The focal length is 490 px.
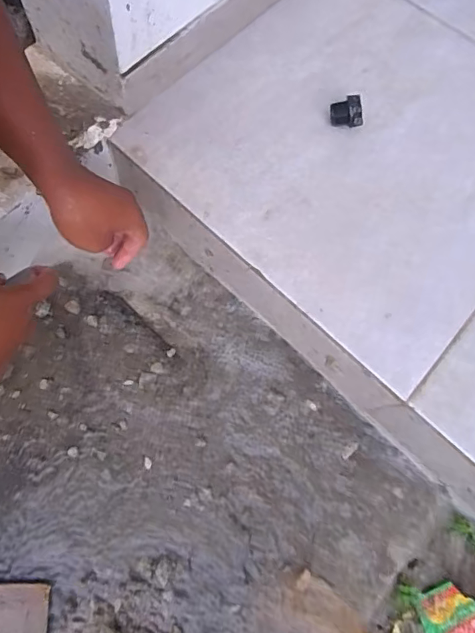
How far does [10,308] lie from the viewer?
14.36 inches

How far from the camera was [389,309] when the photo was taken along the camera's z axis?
0.48 metres

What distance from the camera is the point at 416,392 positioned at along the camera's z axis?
1.525 ft

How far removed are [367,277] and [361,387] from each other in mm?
107

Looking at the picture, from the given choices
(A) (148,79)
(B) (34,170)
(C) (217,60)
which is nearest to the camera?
(B) (34,170)

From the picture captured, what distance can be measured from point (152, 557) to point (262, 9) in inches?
24.48

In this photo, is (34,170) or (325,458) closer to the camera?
(34,170)

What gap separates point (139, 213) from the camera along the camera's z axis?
0.47 m

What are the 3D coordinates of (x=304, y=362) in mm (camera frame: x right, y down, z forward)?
(74, 39, 624)

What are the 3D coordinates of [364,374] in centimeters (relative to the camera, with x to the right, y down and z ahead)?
(11.0, 3.9, 47.5)

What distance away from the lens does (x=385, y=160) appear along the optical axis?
1.688 ft

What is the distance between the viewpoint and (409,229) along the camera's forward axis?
49.9cm

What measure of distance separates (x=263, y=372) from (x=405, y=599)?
0.27 metres

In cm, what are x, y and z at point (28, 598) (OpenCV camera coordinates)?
(-21.2, 26.2, 53.2)

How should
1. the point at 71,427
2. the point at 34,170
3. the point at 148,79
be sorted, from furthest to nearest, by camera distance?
the point at 71,427
the point at 148,79
the point at 34,170

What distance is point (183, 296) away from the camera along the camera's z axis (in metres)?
0.63

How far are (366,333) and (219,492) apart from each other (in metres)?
0.25

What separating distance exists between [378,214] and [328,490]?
304 millimetres

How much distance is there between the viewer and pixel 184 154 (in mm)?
487

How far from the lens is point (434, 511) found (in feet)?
1.99

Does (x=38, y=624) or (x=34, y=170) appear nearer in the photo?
(x=34, y=170)

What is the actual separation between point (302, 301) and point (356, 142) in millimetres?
192
